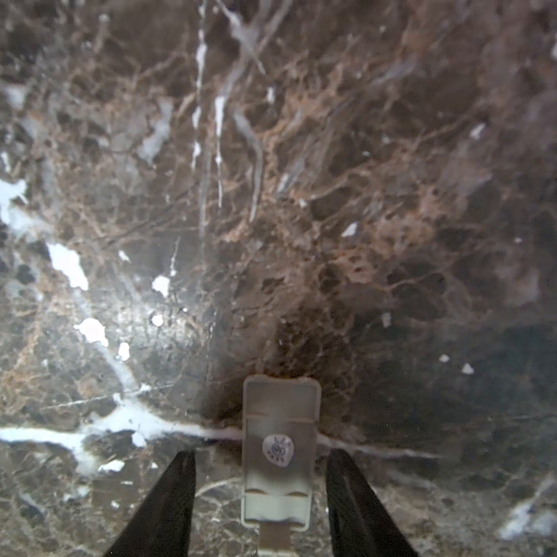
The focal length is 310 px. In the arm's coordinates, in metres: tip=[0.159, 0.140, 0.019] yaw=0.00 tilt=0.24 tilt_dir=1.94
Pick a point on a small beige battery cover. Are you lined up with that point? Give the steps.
Small beige battery cover: at (282, 403)
Where the gripper would land: (255, 459)
Gap right in the picture: about 0.008 m
Gap up in the picture: about 0.017 m
Picture right, in the arm's axes = (cos(yaw), sin(yaw)) = (cos(0.00), sin(0.00)) = (1.000, 0.000)
Picture up, in the arm's axes = (-sin(yaw), cos(yaw)) = (0.000, 1.000)
Move = gap right * picture right + gap up * picture up = 0.008 * (1.000, 0.000) + 0.017 * (0.000, 1.000) = (0.008, 0.017) m
Target = tip + move = (0.159, 0.140) + (0.008, 0.017) = (0.167, 0.157) m
Distance to move = sqrt(0.008^2 + 0.017^2) = 0.019 m
Lined up (within 0.02 m)? 0.019 < 0.02, so yes
